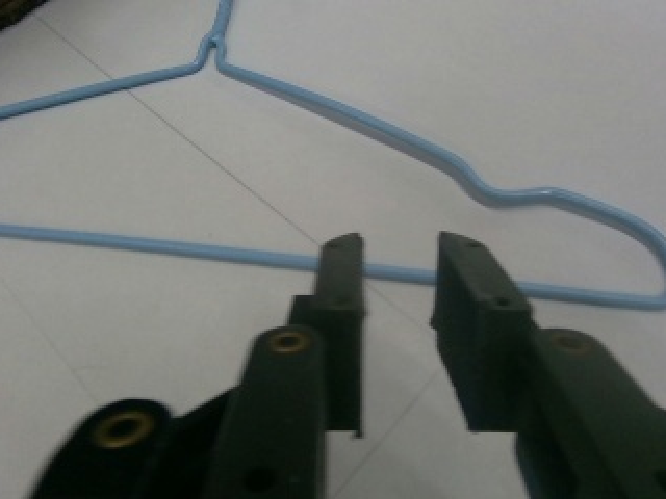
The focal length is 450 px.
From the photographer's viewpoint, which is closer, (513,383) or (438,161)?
(513,383)

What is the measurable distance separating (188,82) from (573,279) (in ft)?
0.622

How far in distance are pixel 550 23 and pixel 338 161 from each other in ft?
0.406

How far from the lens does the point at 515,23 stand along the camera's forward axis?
0.688ft

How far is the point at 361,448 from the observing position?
141mm

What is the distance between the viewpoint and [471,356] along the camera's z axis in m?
0.076

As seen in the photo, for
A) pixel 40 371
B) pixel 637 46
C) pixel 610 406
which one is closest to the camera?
pixel 610 406

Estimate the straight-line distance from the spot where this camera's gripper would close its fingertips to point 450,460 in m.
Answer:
0.066

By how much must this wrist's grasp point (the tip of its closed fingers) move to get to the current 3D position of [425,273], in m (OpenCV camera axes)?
(0.018, 0.002, 0.049)

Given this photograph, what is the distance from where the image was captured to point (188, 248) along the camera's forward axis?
0.177 metres

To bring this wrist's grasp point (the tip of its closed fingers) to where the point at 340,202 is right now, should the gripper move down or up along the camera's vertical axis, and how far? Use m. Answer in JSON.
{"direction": "up", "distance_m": 0.025}

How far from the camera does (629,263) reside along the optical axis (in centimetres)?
15.3

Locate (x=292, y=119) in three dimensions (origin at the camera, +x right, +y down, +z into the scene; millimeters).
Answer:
(-18, -58, 201)

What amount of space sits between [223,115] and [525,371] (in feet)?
0.585

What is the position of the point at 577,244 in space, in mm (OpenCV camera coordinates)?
(89, -2, 159)

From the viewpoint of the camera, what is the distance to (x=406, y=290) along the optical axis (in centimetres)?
16.1

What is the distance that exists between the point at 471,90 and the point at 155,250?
0.489 ft

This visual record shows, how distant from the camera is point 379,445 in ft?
0.459

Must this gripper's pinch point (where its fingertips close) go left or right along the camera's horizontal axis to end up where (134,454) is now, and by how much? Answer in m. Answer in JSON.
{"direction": "left", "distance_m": 0.039}

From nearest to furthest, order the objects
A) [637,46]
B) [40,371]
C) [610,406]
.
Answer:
1. [610,406]
2. [40,371]
3. [637,46]

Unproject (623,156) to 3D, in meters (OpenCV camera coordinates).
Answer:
(0.115, -0.037, 0.172)

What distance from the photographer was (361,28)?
0.221 m

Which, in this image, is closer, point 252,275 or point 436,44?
point 252,275

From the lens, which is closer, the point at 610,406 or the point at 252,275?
the point at 610,406

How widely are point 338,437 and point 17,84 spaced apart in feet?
0.755

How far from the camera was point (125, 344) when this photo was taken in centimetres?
16.6

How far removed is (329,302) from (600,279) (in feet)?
0.390
